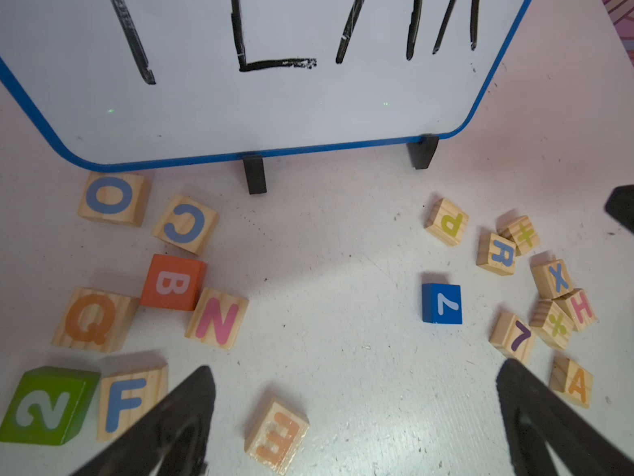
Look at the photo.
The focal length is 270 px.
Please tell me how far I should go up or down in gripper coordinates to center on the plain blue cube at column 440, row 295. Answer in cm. Down 6cm
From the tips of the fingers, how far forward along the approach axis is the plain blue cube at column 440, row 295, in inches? 5in
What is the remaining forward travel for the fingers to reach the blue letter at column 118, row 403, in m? 0.03m
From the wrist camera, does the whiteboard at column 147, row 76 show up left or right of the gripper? Left
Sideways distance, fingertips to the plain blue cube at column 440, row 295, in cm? Right 8cm
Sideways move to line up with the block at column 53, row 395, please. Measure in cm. Left 15cm
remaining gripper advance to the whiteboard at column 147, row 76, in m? 0.10m
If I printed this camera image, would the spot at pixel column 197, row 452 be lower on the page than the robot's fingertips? Yes
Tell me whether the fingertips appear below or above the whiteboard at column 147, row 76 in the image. Below
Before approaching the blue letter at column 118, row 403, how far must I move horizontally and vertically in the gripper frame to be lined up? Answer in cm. Left 13cm, down 6cm
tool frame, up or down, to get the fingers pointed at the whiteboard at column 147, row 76 Up
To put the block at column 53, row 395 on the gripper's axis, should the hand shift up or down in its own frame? Down
